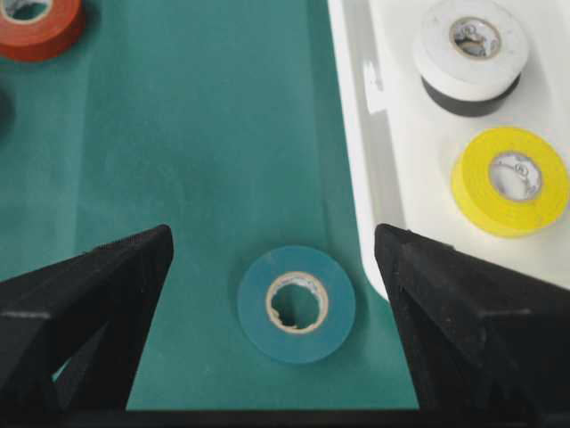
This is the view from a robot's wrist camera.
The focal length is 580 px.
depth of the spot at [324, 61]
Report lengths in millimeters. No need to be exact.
423 mm

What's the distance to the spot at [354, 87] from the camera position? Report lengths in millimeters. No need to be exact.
370 mm

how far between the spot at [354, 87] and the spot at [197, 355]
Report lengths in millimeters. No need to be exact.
192 mm

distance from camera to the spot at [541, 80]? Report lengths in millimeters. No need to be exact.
431 mm

